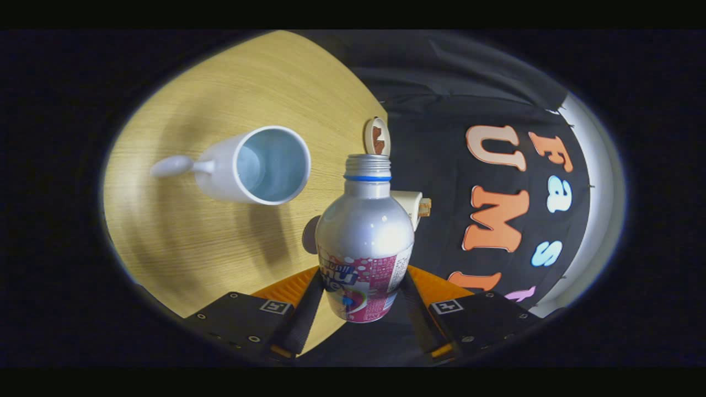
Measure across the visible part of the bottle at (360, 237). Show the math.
True span ≈ 6.2 cm
Edge pixels: (316, 244), (413, 231)
Span in pixels = √((413 − 316)² + (244 − 231)²) = 98 px
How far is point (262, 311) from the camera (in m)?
0.061
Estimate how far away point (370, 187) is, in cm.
10.3
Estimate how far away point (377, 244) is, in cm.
9.6
